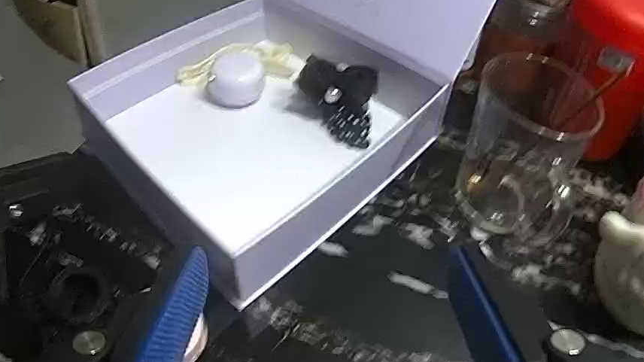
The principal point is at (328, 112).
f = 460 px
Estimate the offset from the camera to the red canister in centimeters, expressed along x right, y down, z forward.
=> (24.1, -5.5, 31.5)
